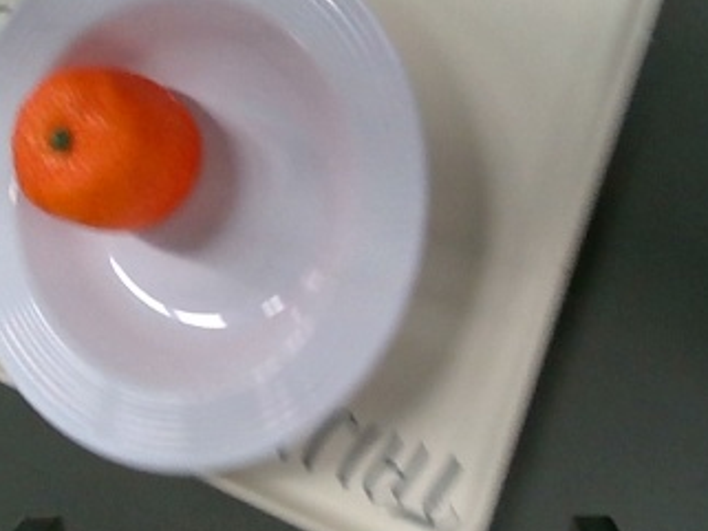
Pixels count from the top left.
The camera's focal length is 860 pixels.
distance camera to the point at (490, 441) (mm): 331
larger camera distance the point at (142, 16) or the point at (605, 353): point at (142, 16)
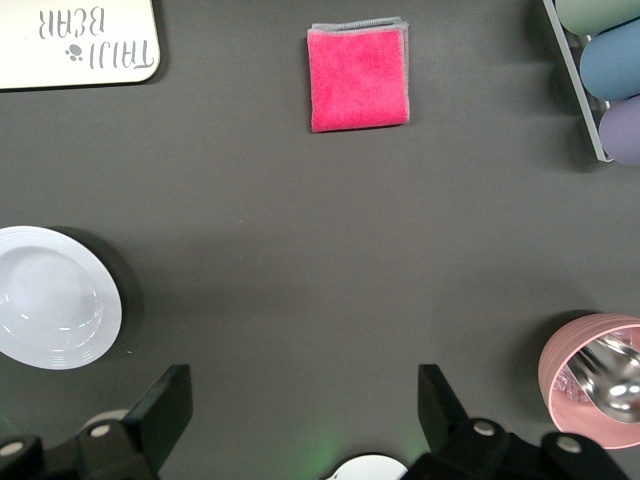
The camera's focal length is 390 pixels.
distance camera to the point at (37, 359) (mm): 566
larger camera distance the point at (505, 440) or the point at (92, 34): point at (92, 34)
